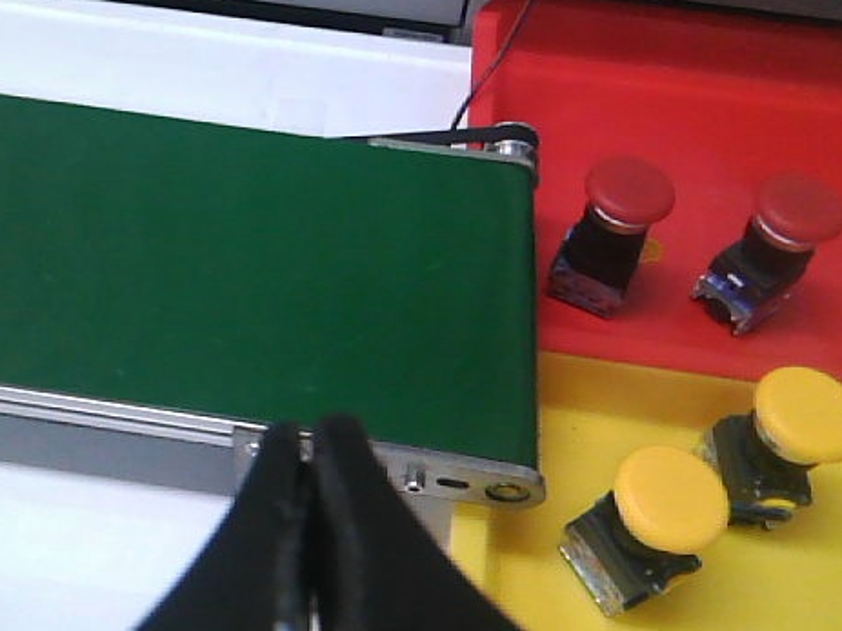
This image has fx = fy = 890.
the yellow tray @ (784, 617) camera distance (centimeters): 35
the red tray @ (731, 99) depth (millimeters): 537
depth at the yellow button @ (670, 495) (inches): 12
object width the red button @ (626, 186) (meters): 0.04
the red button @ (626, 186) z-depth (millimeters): 388
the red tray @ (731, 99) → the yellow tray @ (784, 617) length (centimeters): 31
